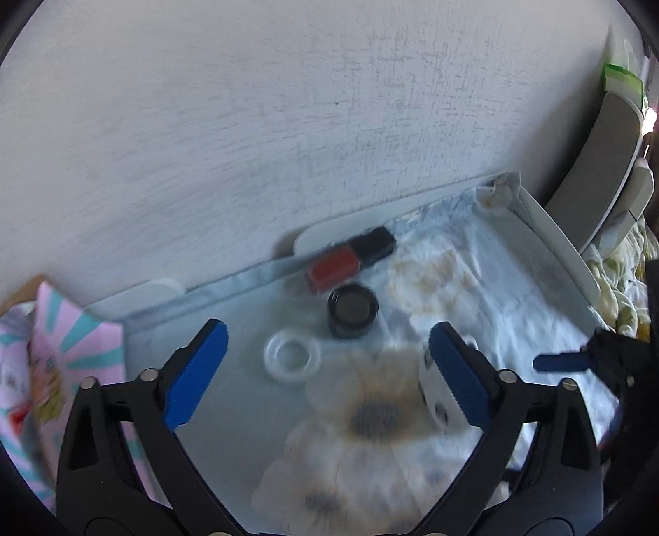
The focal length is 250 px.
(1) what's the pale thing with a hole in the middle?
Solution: it's a white ring lying on the flowery cloth.
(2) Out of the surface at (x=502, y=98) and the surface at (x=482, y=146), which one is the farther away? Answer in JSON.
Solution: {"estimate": "surface at (x=482, y=146)"}
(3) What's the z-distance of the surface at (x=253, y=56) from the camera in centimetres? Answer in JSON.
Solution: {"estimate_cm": 8.8}
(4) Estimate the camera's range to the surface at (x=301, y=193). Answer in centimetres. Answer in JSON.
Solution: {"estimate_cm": 16.9}
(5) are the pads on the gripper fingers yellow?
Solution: no, they're blue
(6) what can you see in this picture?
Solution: small red bottle, round black lid, white ring, flowery cloth, striped bag, gripper
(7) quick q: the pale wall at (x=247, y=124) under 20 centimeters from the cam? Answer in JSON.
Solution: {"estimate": true}
